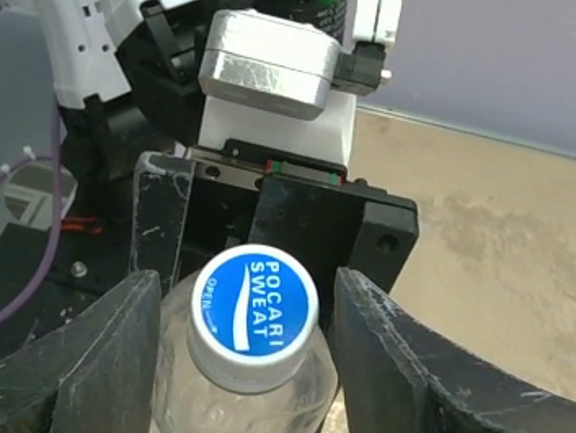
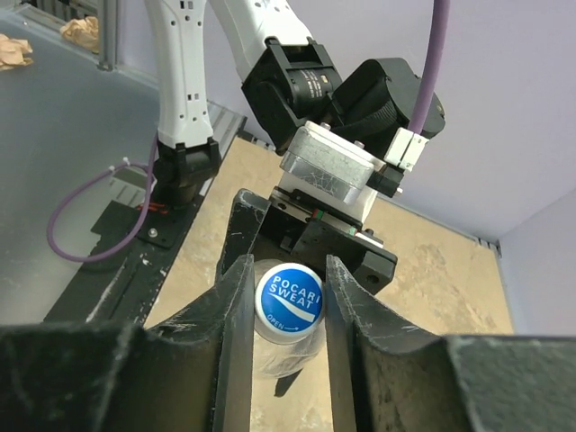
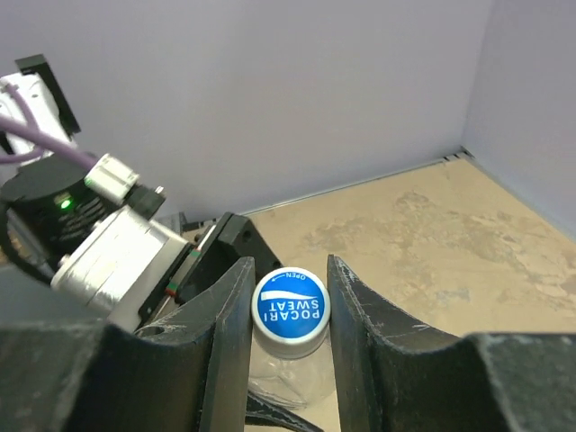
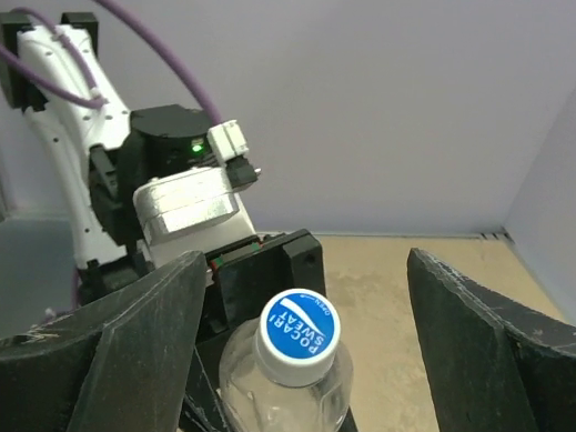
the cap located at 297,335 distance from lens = 15.1 cm
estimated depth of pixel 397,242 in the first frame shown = 24.0 cm
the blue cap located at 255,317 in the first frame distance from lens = 14.1 cm
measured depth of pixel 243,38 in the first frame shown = 20.2 cm
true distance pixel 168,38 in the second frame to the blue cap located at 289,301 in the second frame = 40.5 cm
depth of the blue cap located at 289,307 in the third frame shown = 12.2 cm
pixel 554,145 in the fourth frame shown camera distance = 84.4 cm
